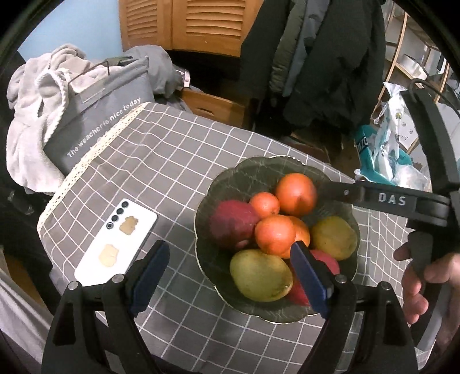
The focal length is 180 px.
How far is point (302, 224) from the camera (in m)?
0.22
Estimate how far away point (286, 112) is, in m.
0.48
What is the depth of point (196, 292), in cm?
20.4
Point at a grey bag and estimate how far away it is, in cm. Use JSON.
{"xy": [93, 110], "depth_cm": 26.5}
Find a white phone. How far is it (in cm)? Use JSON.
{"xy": [115, 247], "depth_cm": 20.7}
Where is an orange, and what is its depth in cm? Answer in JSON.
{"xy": [296, 194], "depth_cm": 23.5}
